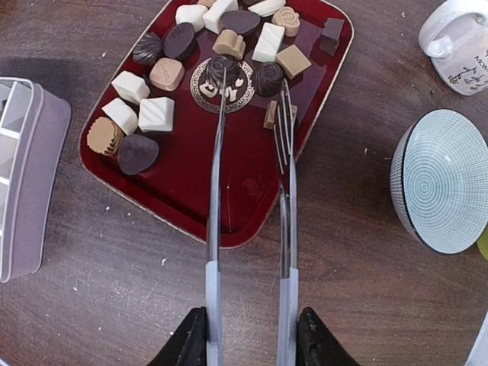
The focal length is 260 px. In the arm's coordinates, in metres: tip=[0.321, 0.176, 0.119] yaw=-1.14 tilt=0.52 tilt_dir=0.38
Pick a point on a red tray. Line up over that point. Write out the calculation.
Red tray: at (171, 190)
Where the gripper would land: (248, 262)
Error right in the image ≈ -0.060 m
Error up in the image ≈ 0.059 m
Image right, in the arm's axes = (cos(yaw), sin(yaw)) = (cos(-1.14), sin(-1.14)) = (0.418, -0.909)
Image up, in the arm's axes = (-sin(yaw), cos(yaw)) = (0.909, 0.418)
Move = error right * image right + error up * image up = -0.060 * (0.418, -0.909) + 0.059 * (0.909, 0.418) = (0.029, 0.079) m
Goal = tip + move = (0.321, 0.176) + (0.029, 0.079) = (0.350, 0.255) m
Distance to move = sqrt(0.029^2 + 0.079^2) = 0.084 m
Lined up to begin with (within 0.02 m)? 0.084 >= 0.02, so no
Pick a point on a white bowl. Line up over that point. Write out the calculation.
White bowl: at (439, 164)
Where the gripper would land: (248, 262)
Error right in the image ≈ 0.177 m
Error up in the image ≈ 0.076 m
Image right, in the arm's axes = (cos(yaw), sin(yaw)) = (cos(-1.14), sin(-1.14)) = (0.418, -0.909)
Image up, in the arm's axes = (-sin(yaw), cos(yaw)) = (0.909, 0.418)
Move = error right * image right + error up * image up = 0.177 * (0.418, -0.909) + 0.076 * (0.909, 0.418) = (0.143, -0.129) m
Goal = tip + move = (0.321, 0.176) + (0.143, -0.129) = (0.464, 0.047) m
Distance to move = sqrt(0.143^2 + (-0.129)^2) = 0.193 m
Lined up to begin with (within 0.02 m)? 0.193 >= 0.02, so no
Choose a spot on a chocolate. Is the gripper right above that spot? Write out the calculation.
Chocolate: at (268, 75)
Where the gripper would land: (248, 262)
Error right in the image ≈ 0.019 m
Error up in the image ≈ 0.146 m
Image right, in the arm's axes = (cos(yaw), sin(yaw)) = (cos(-1.14), sin(-1.14)) = (0.418, -0.909)
Image up, in the arm's axes = (-sin(yaw), cos(yaw)) = (0.909, 0.418)
Move = error right * image right + error up * image up = 0.019 * (0.418, -0.909) + 0.146 * (0.909, 0.418) = (0.141, 0.044) m
Goal = tip + move = (0.321, 0.176) + (0.141, 0.044) = (0.462, 0.220) m
Distance to move = sqrt(0.141^2 + 0.044^2) = 0.148 m
Lined up (within 0.02 m)? 0.148 >= 0.02, so no
